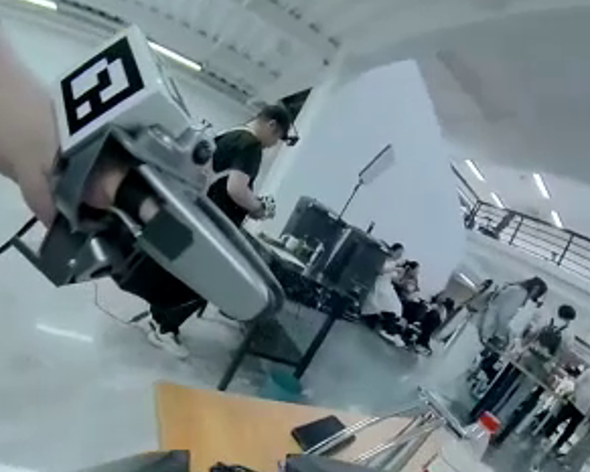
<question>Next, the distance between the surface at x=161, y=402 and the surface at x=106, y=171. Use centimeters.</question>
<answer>Around 39.4 centimeters.</answer>
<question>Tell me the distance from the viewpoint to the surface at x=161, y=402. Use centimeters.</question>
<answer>The surface at x=161, y=402 sits about 40.0 centimeters away.</answer>
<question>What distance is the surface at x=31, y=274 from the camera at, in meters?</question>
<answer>Approximately 1.605 meters.</answer>
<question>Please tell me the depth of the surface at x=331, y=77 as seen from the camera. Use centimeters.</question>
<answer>Close to 289.0 centimeters.</answer>
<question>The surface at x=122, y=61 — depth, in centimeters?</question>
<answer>16.5 centimeters, roughly.</answer>
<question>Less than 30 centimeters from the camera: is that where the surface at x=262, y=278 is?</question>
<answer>yes</answer>
